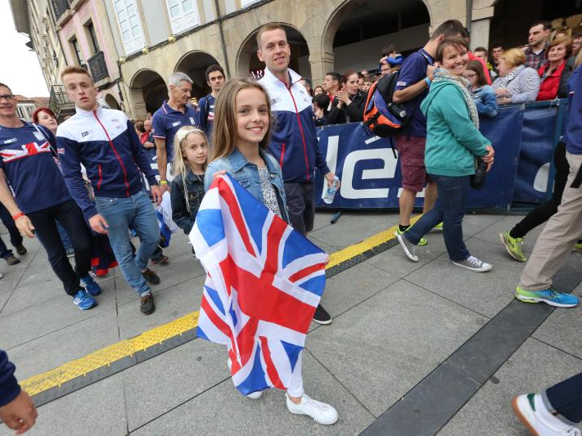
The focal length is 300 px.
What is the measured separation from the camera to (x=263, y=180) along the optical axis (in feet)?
5.44

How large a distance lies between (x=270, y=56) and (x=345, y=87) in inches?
126

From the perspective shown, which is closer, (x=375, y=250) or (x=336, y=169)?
(x=375, y=250)

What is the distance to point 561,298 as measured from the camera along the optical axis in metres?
2.24

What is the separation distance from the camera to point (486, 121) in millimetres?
3749

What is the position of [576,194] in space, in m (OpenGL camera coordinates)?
(1.81, 0.15, -1.95)

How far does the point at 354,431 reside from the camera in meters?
1.54

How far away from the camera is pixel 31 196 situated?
2853 mm

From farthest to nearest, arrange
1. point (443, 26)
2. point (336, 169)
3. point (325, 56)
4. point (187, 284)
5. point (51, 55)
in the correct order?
point (51, 55), point (325, 56), point (336, 169), point (187, 284), point (443, 26)

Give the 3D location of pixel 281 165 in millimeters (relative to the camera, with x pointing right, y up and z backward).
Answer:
(-76, 397, -2302)

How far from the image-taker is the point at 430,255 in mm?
3210

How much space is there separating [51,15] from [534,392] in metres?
29.7

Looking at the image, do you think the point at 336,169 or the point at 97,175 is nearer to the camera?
the point at 97,175

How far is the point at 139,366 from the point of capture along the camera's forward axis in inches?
83.2

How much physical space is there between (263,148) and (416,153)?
83.5 inches

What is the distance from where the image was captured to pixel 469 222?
3.90 m

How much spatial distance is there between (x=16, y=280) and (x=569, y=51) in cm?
800

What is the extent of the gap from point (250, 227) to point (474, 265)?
2.42m

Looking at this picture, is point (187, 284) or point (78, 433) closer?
point (78, 433)

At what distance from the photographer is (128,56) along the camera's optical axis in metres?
15.1

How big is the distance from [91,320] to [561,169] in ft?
14.6

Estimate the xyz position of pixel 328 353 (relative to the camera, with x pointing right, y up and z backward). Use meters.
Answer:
(0.25, -0.91, -2.05)

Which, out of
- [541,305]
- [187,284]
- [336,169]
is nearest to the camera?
[541,305]
